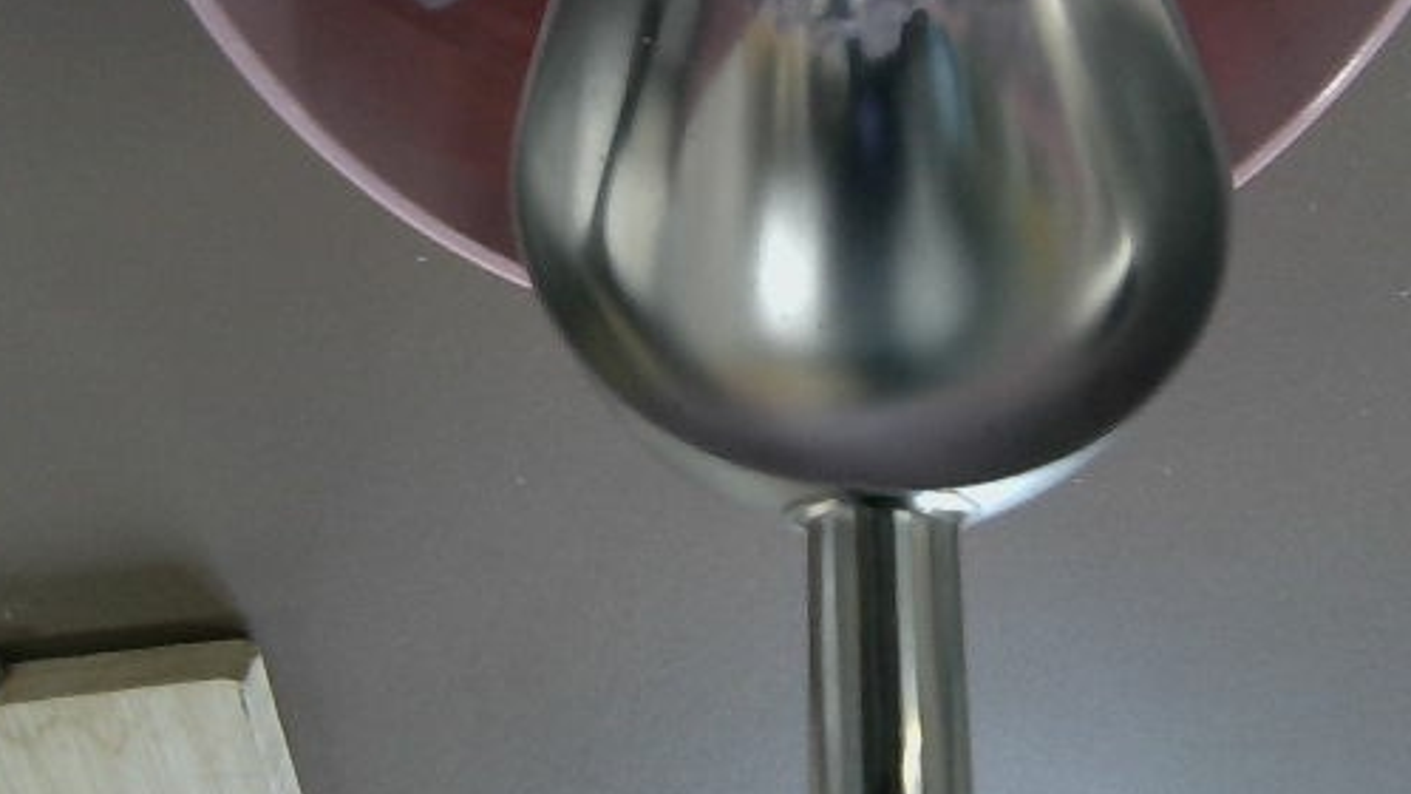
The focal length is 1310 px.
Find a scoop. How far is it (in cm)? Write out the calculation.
Pixel: (874, 191)
Edge pixels: (583, 357), (1183, 353)
Size in pixels = sqrt((1183 - 583)^2 + (357 - 353)^2) = 600 px
True size ≈ 6.5 cm
Depth = focal length * true size / size in pixels = 1310 * 6.5 / 600 = 14.2 cm
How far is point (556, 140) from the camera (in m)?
0.143
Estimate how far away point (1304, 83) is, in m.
0.204
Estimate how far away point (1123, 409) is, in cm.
13.7
